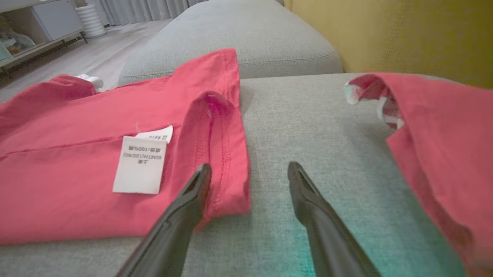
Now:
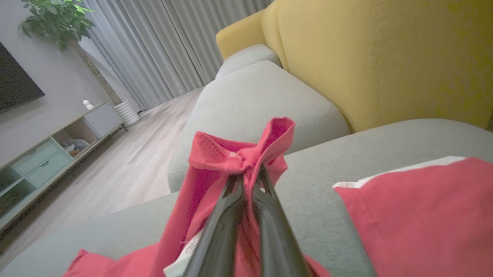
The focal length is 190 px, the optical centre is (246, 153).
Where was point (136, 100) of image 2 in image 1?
[105, 10]
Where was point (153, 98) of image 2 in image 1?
[127, 13]
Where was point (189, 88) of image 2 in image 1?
[173, 13]
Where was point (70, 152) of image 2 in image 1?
[8, 47]
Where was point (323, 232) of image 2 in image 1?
[313, 144]
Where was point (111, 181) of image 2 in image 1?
hidden
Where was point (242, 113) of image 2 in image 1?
[229, 30]
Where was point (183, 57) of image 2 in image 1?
out of view
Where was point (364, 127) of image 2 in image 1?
hidden
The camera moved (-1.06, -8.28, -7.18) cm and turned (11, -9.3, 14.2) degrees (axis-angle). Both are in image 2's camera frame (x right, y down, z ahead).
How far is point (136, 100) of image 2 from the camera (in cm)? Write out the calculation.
Match in image 1: (105, 10)
Lens distortion: too large to triangulate
Estimated depth ~ 358.2 cm
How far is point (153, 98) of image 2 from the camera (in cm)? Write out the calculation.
Match in image 1: (127, 13)
Lens distortion: too large to triangulate
Estimated depth ~ 356.0 cm
